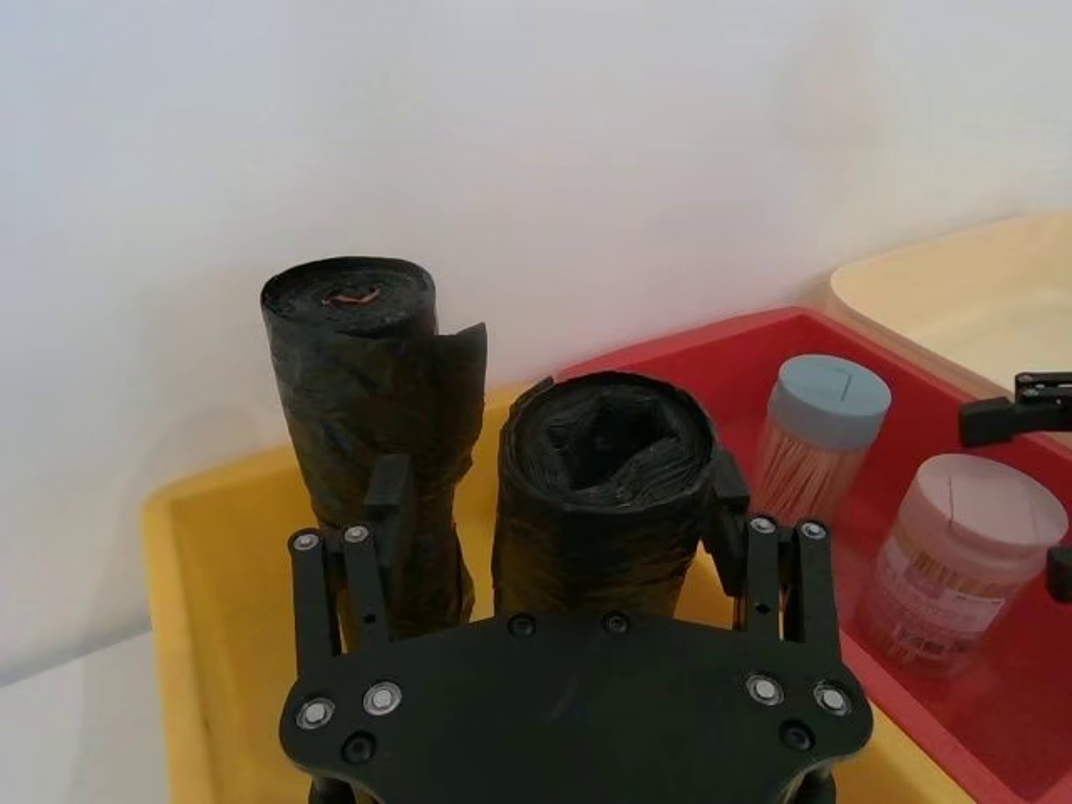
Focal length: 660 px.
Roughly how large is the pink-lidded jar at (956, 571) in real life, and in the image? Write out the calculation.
Real size ≈ 9.0 cm
Edges: (909, 666), (1008, 468)
Size in the image = √((1008 − 909)² + (666 − 468)²) = 221 px
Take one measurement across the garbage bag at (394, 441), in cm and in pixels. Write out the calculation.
Real size ≈ 5.6 cm
Edges: (299, 461), (479, 425)
Size in the image = √((479 − 299)² + (461 − 425)²) = 184 px
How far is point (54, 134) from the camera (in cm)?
18.6
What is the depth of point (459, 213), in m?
0.266
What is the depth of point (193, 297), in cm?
23.0
